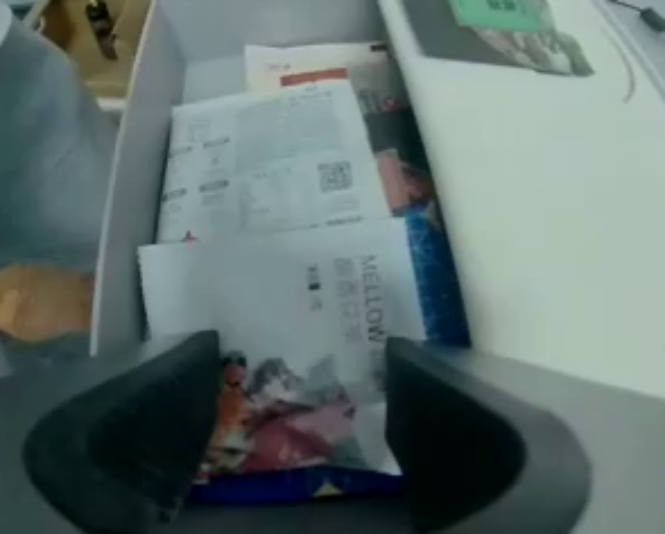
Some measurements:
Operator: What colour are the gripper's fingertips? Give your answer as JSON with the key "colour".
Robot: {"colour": "black"}
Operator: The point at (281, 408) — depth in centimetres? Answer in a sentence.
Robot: In camera coordinates, the point at (281, 408) has a depth of 11cm.
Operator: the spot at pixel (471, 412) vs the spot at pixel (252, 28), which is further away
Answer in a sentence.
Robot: Given the spot at pixel (471, 412) and the spot at pixel (252, 28), the farther one from the lens is the spot at pixel (252, 28).
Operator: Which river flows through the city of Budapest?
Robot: The Danube flows through Budapest.
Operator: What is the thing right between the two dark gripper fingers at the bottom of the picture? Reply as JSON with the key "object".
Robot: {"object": "a flat packet with a printed picture on it"}
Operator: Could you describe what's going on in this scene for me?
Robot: A gripper with two dark fingers is reaching over a pale, open box that holds several flat printed packets. The packets overlap one another, and one near the front has a colourful picture along its lower part. A pale surface lies to the right, and something greyish-blue is at the left edge.
